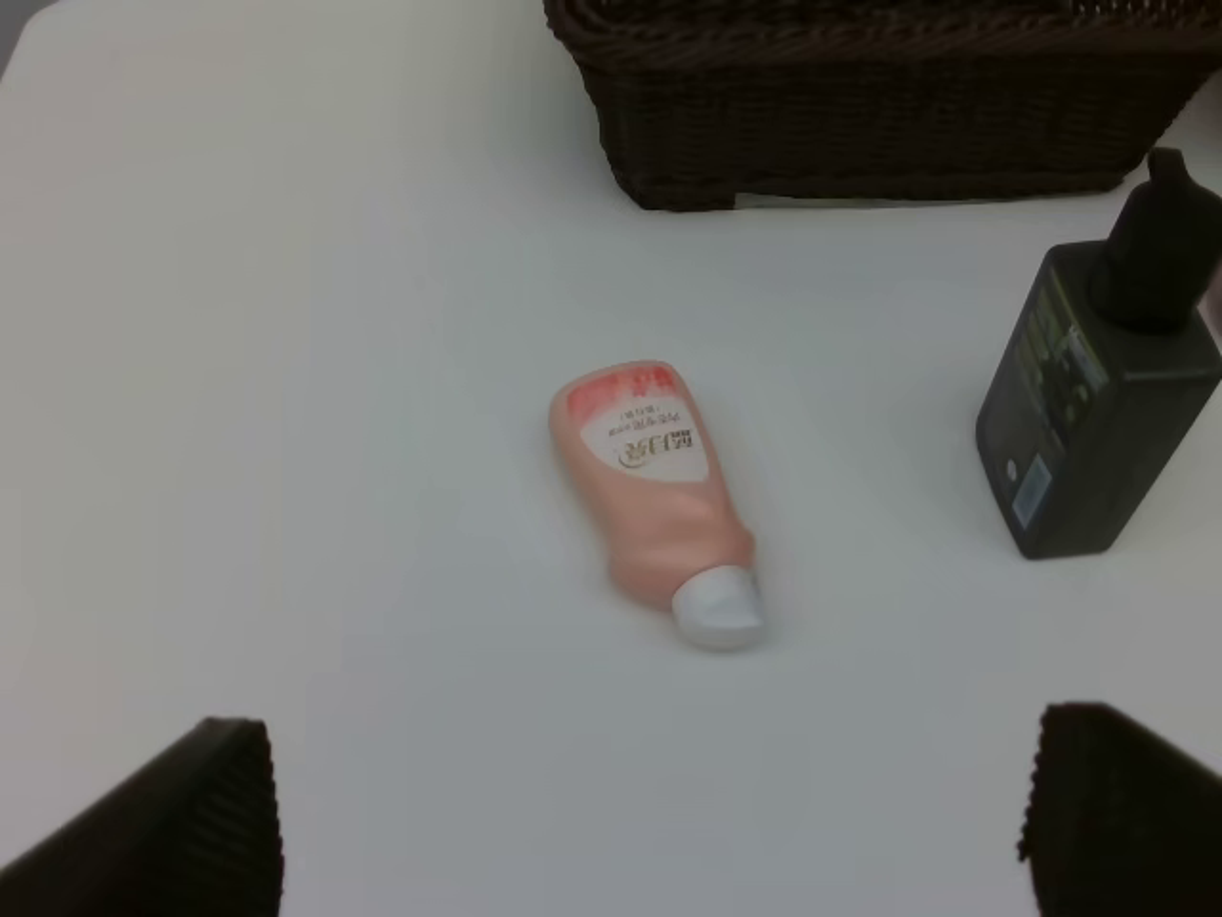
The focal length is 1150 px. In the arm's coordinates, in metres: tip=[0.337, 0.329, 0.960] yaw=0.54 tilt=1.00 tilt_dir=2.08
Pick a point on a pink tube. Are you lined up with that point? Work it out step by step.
Pink tube: at (653, 497)
Going straight down, the gripper lands: below the picture
Offset right in the picture ≈ 0.020 m
Offset up in the picture ≈ 0.172 m
Picture right, in the arm's axes = (cos(yaw), sin(yaw)) = (cos(0.54), sin(0.54)) = (0.858, 0.514)
Picture up, in the arm's axes = (-sin(yaw), cos(yaw)) = (-0.514, 0.858)
Move = offset right × picture right + offset up × picture up = 0.020 × (0.858, 0.514) + 0.172 × (-0.514, 0.858) = (-0.071, 0.158) m
Goal = tip + move = (0.337, 0.329) + (-0.071, 0.158) = (0.266, 0.487) m
Length of the move = √((-0.071)² + 0.158²) = 0.173 m
Lined up (within 0.02 m)? 0.173 ≥ 0.02, so no
